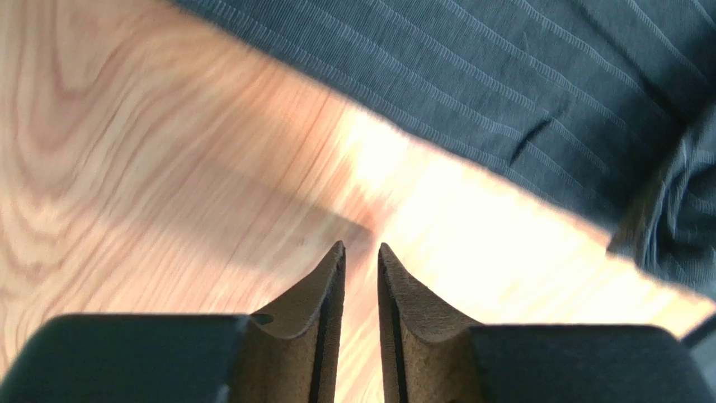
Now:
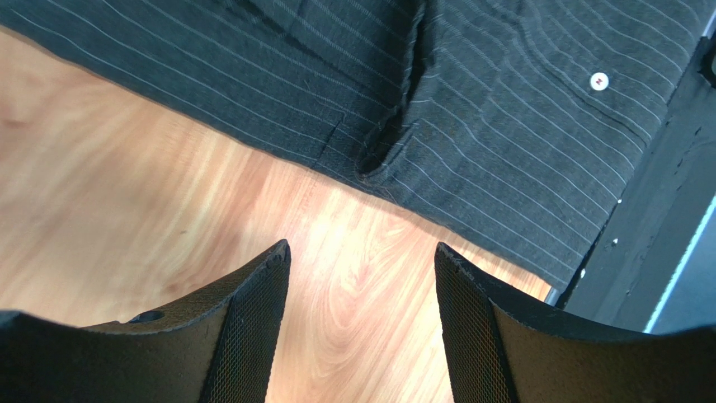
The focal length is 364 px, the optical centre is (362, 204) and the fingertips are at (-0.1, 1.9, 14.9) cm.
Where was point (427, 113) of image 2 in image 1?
out of view
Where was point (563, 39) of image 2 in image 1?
out of view
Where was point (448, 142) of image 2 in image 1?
out of view
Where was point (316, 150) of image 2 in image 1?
[509, 149]
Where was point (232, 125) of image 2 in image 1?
[396, 106]
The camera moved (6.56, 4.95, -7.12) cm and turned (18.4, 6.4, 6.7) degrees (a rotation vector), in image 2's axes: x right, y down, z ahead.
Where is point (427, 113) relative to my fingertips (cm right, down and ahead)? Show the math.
In image 1: out of view, so can't triangulate
Depth by eye ≈ 19.4 cm
Right of the camera = (x − centre x) × depth / focal length = (427 − 362) × 19.4 / 364 = 3.5 cm
Down from the camera = (y − centre y) × depth / focal length = (113 − 204) × 19.4 / 364 = -4.8 cm
From the fingertips = (right, down, depth) − fingertips = (3.5, -4.8, 19.4) − (-0.1, 1.9, 14.9) = (3.6, -6.7, 4.5) cm
Would the fingertips close on that exact spot? no
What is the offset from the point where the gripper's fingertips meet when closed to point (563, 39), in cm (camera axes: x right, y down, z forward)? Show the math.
In image 1: out of view, so can't triangulate
Depth by eye ≈ 22.5 cm
Right of the camera ≈ 12.5 cm
Down from the camera ≈ -10.4 cm
From the fingertips = (right, down, depth) − fingertips = (12.5, -10.4, 22.5) − (-0.1, 1.9, 14.9) = (12.6, -12.3, 7.6) cm
Would the fingertips close on that exact spot? no
